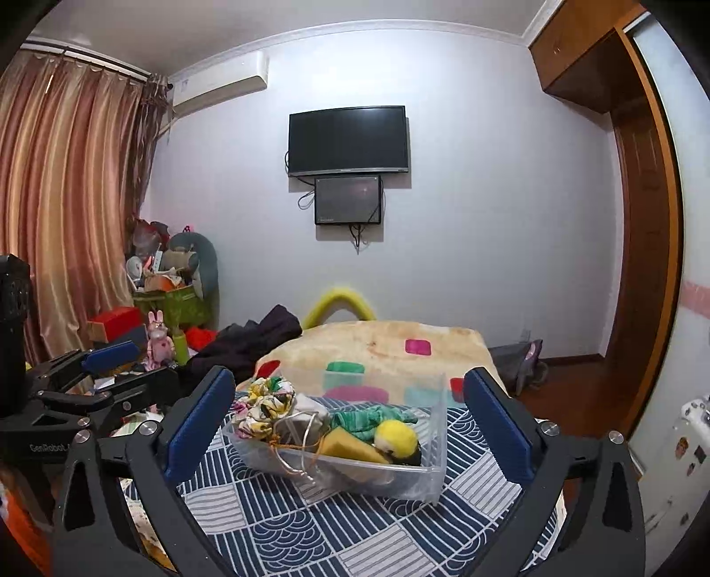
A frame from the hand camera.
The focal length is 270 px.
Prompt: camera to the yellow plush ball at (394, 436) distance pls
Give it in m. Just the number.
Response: 0.25

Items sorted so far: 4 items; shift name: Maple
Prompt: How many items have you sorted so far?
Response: 4 items

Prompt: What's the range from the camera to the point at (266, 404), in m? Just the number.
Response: 0.27

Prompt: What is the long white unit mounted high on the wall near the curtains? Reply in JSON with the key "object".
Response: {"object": "air conditioner"}

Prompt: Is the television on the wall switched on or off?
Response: The television looks switched off, as its screen is dark.

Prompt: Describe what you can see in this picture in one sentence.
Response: A clear plastic bin of assorted soft items sits on a blue and white patterned cloth between two gripper jaws, in a bedroom with a wall-mounted screen and striped curtains.

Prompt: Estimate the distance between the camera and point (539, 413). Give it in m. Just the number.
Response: 1.18

